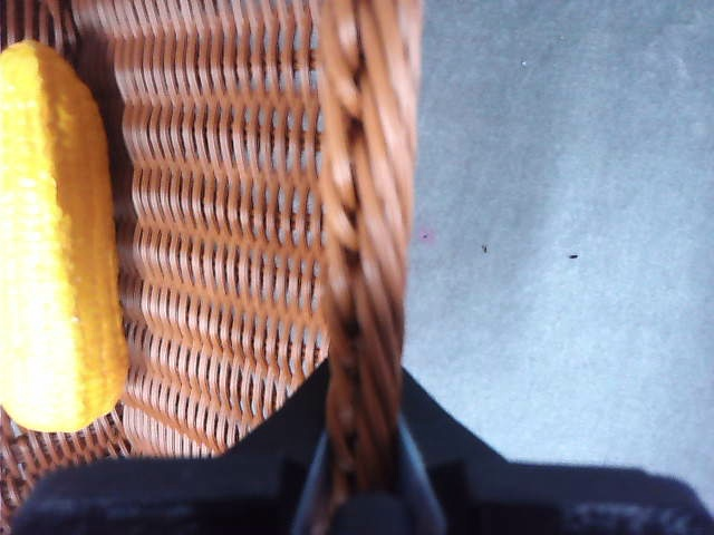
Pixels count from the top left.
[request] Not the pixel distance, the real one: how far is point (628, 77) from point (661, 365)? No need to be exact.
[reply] 18cm
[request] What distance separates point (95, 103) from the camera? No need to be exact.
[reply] 20cm
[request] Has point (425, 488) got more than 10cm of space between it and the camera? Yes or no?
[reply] no
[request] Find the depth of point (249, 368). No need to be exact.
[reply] 19cm
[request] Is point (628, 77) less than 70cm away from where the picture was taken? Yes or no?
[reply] yes
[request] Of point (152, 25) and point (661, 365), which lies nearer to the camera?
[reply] point (152, 25)
